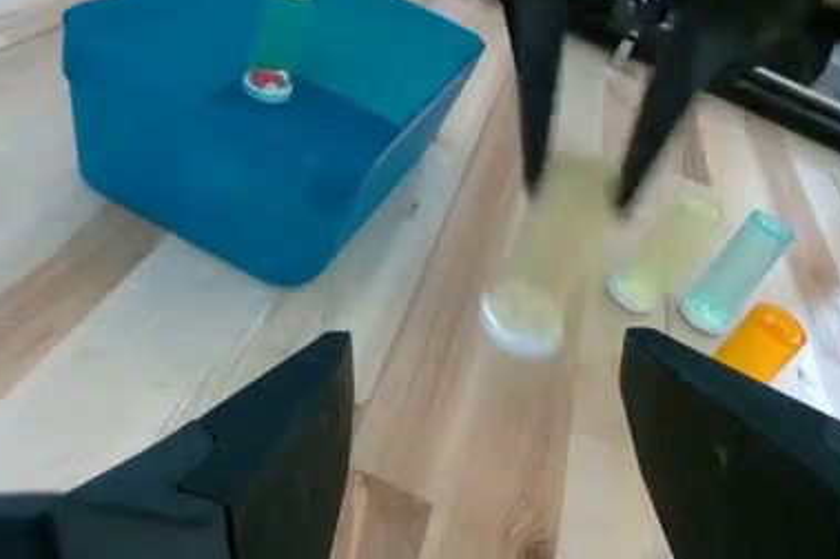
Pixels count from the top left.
Prompt: How far does the small red-and-white bottle @ (267, 83) sit from the gripper fingertips (m)? Number only.
Response: 0.312

